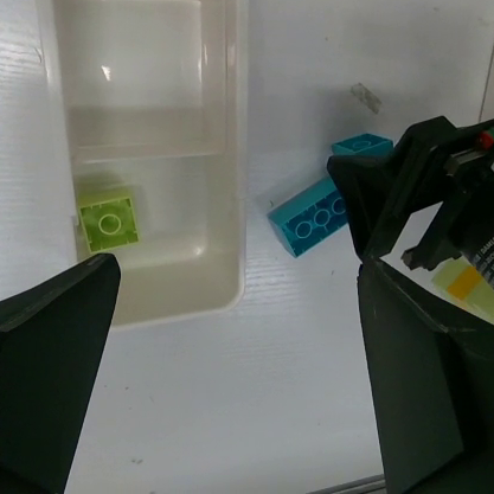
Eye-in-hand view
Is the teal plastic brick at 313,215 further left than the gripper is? no
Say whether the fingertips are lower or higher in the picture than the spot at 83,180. The fingertips are lower in the picture.
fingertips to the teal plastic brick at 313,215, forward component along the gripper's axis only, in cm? Roughly 13.0 cm.
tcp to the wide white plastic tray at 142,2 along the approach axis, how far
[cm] Around 18.2 cm forward.
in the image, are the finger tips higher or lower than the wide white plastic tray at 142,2 The finger tips are lower in the image.
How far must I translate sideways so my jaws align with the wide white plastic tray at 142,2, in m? Best guess: 0.057 m to the left.
